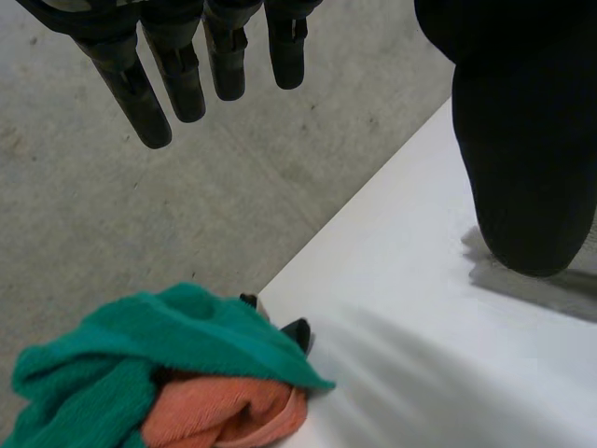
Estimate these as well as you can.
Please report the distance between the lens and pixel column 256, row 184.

24.2 inches.

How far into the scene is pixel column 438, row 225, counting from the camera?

15.0 inches.

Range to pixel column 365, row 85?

26.6 inches.

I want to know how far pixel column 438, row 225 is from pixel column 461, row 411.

8.2 inches.

